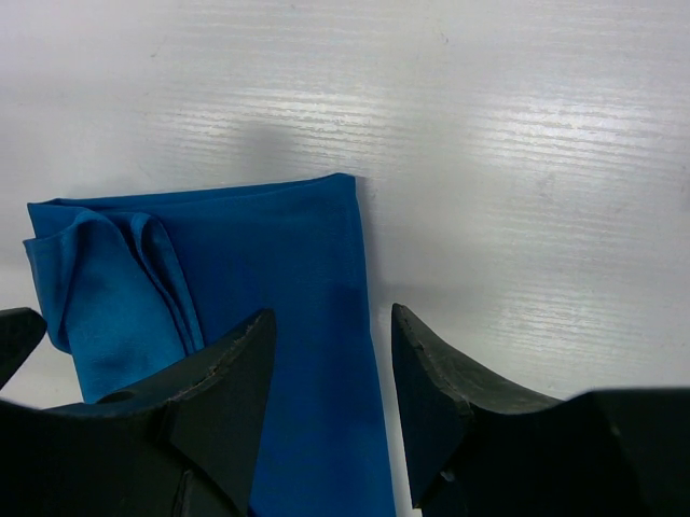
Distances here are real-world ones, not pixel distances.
Q: Tell me the distance between the point at 463,177 and the point at 165,49.
A: 14.2 cm
Q: Which is farther away in this picture, the point at 650,209 or the point at 165,49?
A: The point at 165,49
Q: The point at 574,27 and the point at 438,433: which of them is farther from the lens?
A: The point at 574,27
Q: Which of the point at 463,177 and the point at 70,401 is at the greater distance from the camera?
A: The point at 70,401
Q: Is the point at 243,52 nearer than 40 cm to the camera or not? Yes or no?
A: Yes
